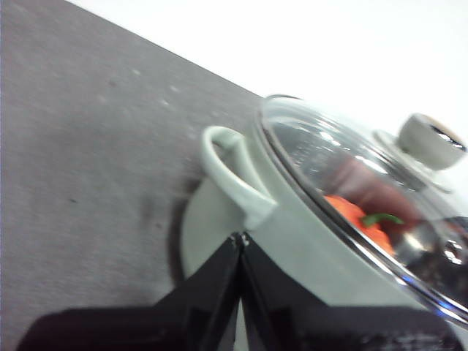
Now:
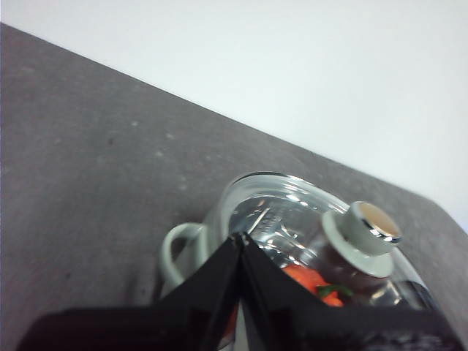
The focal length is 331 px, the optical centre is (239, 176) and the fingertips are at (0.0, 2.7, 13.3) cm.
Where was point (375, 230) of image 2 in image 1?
[444, 135]
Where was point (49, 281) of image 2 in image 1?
[52, 204]
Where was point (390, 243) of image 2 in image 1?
[460, 151]
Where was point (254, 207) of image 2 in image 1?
[284, 137]
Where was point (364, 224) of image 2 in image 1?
[432, 128]
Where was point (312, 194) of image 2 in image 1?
[344, 134]
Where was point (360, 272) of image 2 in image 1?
[422, 185]
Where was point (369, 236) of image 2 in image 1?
[438, 142]
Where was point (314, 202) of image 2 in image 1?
[346, 142]
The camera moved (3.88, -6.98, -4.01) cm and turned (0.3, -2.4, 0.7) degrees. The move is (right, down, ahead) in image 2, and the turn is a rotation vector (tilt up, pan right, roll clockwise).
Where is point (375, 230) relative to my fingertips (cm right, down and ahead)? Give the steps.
Same point in image 1: (444, 135)
Lens distortion: small
With the camera's turn undone = (444, 135) rotated by (-0.3, 2.4, -0.7) degrees = (463, 133)
Disparity in y = 133 - 230 = -97 px
Pixels from centre = 133 - 176 = -43 px
Depth = (focal length * move down - pixels from centre * move ahead) / disparity = (331 * (-6.98) - (-43) * (-4.01)) / (-97) = (-2310.38 - 172.43) / (-97) = -2482.81 / (-97) = 25.6 cm
Right of the camera = (x - centre x) * depth / focal length = (375 - 239) * 25.6 / 331 = 10.5 cm
Down from the camera = (y - centre y) * depth / focal length = (230 - 176) * 25.6 / 331 = 4.2 cm
Offset = (right, down, depth) - fingertips = (10.5, 4.2, 25.6) - (0.0, 2.7, 13.3) = (10.5, 1.5, 12.3) cm
Between the fingers? no
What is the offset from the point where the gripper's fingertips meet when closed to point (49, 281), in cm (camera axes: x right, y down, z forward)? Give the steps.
Same point in image 1: (52, 204)
Lens distortion: small
With the camera's turn undone = (52, 204) rotated by (-0.3, 2.4, -0.7) degrees = (70, 207)
Disparity in y = 207 - 281 = -74 px
Pixels from centre = 207 - 176 = 31 px
Depth = (focal length * move down - pixels from centre * move ahead) / disparity = (331 * (-6.98) - 31 * (-4.01)) / (-74) = (-2310.38 - (-124.31)) / (-74) = -2186.07 / (-74) = 29.5 cm
Right of the camera = (x - centre x) * depth / focal length = (49 - 239) * 29.5 / 331 = -16.9 cm
Down from the camera = (y - centre y) * depth / focal length = (281 - 176) * 29.5 / 331 = 9.4 cm
Offset = (right, down, depth) - fingertips = (-16.9, 9.4, 29.5) - (0.0, 2.7, 13.3) = (-16.9, 6.7, 16.2) cm
Between the fingers? no
